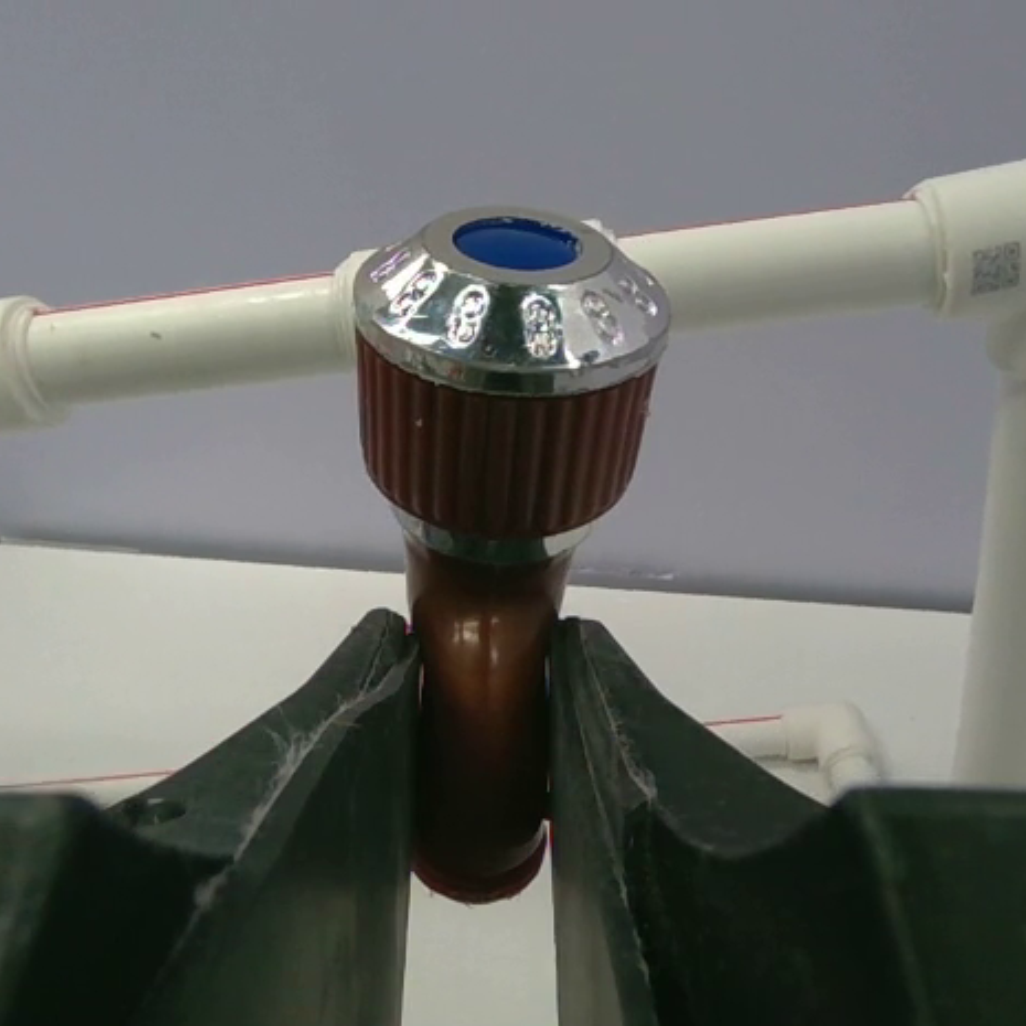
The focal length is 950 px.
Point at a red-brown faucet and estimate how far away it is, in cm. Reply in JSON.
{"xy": [513, 318], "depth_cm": 10.3}
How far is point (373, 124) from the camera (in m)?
0.59
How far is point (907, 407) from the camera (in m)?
0.59
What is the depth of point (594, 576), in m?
0.76
